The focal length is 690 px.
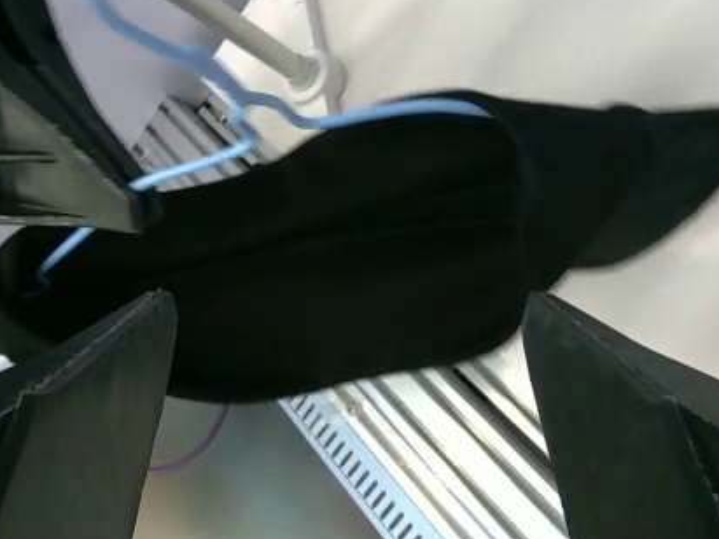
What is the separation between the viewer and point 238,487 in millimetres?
646

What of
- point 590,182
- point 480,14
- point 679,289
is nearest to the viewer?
point 590,182

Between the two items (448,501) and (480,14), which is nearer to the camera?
(448,501)

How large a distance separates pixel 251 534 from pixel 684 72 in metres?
0.524

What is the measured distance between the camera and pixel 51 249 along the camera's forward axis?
26.5cm

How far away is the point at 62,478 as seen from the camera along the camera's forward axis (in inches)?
3.78

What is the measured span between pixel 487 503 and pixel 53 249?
14.69 inches

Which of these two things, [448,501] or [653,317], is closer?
[653,317]

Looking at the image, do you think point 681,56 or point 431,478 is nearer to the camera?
point 681,56

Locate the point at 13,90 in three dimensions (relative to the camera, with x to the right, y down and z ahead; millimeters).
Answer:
(-114, -59, 220)

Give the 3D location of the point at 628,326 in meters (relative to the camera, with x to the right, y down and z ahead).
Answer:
(0.186, 0.039, 0.478)

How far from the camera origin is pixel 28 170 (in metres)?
0.236

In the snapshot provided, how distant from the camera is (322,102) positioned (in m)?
0.638

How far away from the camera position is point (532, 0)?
558 millimetres

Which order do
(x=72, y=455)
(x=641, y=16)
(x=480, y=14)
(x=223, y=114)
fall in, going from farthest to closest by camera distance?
(x=223, y=114) > (x=480, y=14) > (x=641, y=16) > (x=72, y=455)

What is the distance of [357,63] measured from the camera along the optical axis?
25.58 inches

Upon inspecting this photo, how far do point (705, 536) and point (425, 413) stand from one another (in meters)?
0.484

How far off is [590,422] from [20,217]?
203 millimetres

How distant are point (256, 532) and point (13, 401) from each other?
1.899 feet

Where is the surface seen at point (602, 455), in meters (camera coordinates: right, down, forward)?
(0.037, 0.028, 0.107)

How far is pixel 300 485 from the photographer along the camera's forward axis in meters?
0.608

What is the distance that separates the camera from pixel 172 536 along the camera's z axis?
68.2 cm

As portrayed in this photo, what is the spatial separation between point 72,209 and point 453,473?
0.386 meters
